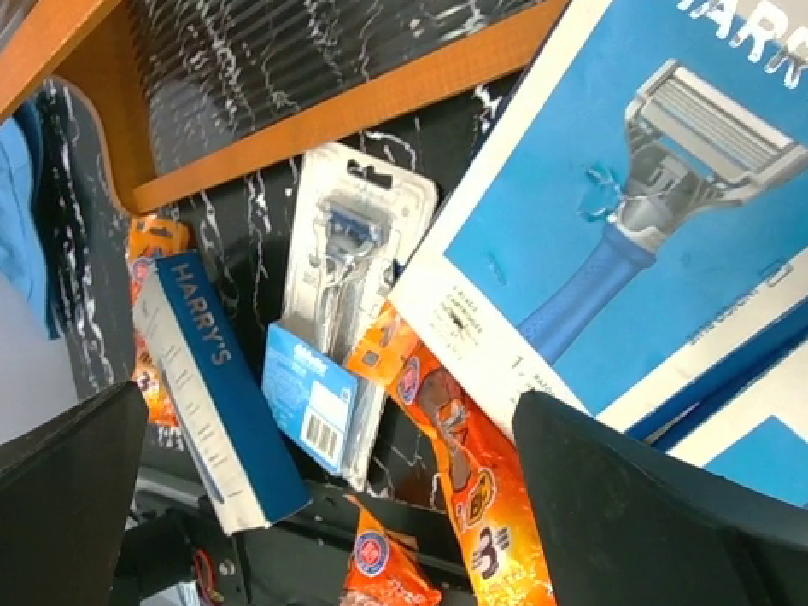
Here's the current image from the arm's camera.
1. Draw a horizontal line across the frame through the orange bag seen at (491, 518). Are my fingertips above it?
Yes.
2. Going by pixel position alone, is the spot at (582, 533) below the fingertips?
Yes.
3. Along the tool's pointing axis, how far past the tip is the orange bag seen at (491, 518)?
3 centimetres.
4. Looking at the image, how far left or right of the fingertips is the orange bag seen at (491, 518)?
Right by 7 centimetres.
